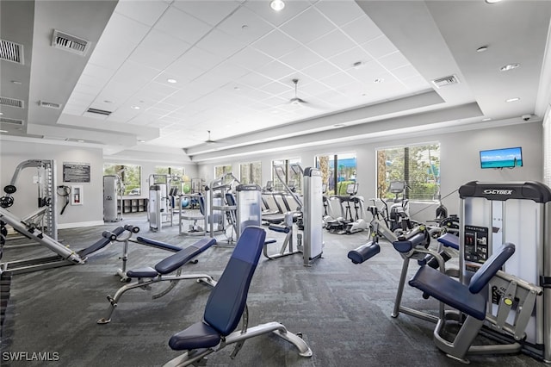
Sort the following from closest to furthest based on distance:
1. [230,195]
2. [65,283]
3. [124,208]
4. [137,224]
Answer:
1. [65,283]
2. [230,195]
3. [137,224]
4. [124,208]

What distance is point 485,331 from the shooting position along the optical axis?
91.4 inches

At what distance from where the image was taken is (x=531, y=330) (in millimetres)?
2076

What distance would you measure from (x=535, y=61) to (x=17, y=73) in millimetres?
6304

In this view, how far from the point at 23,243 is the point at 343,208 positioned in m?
8.35

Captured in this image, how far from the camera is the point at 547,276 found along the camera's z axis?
1981 millimetres

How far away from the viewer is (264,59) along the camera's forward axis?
13.1 ft

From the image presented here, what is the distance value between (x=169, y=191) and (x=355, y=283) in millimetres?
7520

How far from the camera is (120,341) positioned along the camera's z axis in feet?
7.34

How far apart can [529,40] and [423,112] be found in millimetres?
3762

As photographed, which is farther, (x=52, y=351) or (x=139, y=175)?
(x=139, y=175)

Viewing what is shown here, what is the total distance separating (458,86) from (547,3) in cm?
258

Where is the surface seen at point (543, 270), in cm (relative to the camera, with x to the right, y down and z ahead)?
(204, 67, 200)

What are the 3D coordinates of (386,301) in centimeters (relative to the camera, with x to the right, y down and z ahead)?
(126, 134, 296)

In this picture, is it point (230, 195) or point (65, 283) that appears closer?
point (65, 283)

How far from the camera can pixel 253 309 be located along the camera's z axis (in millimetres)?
2783

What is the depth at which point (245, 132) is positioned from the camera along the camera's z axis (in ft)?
31.3

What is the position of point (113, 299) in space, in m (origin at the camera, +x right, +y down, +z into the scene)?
(-1.62, 1.15, 2.62)

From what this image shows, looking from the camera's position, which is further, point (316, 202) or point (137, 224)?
point (137, 224)

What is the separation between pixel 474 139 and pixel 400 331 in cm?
594

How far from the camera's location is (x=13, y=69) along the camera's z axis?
3.25m

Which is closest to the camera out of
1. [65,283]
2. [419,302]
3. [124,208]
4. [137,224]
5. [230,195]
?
[419,302]

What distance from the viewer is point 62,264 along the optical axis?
4.30 metres
